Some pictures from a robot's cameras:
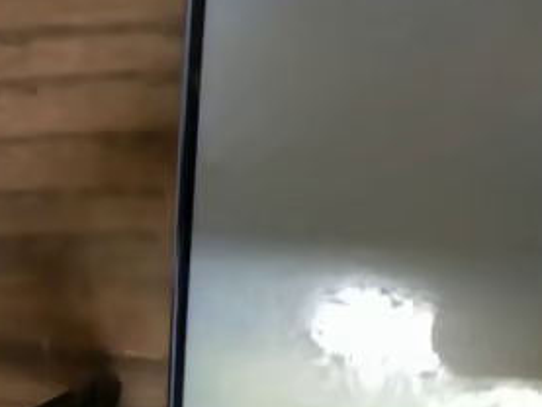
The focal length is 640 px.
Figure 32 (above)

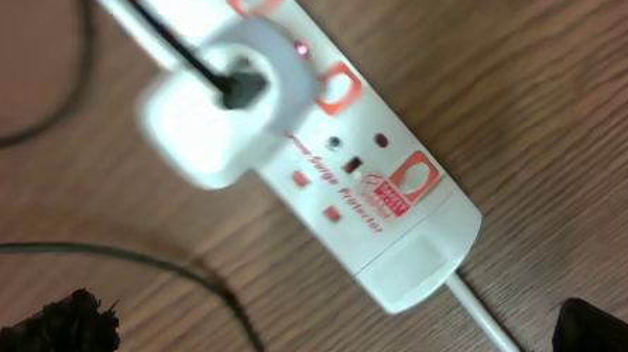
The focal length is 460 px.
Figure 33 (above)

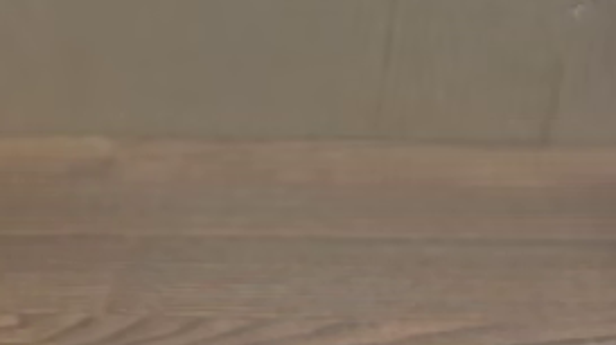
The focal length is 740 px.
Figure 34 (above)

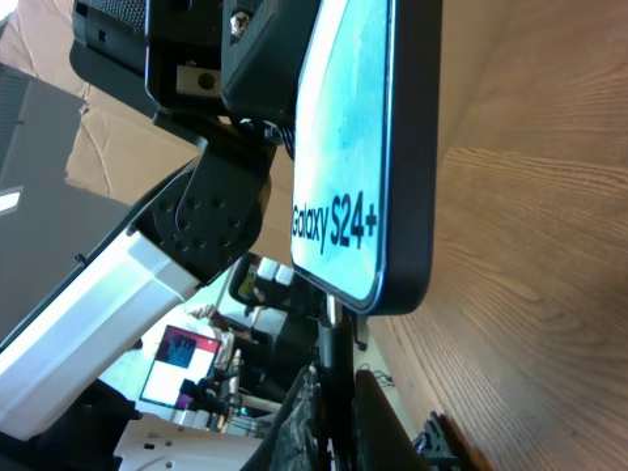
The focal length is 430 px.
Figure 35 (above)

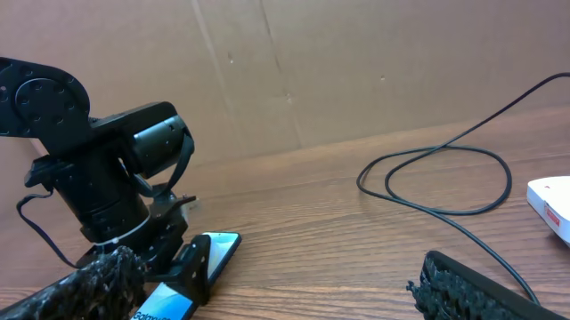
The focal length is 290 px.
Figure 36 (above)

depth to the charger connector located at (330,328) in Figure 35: 0.088 m.
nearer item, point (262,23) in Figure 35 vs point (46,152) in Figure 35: Point (262,23) in Figure 35.
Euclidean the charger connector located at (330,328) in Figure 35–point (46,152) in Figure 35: 4.236 m.
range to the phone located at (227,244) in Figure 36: 0.396 m.
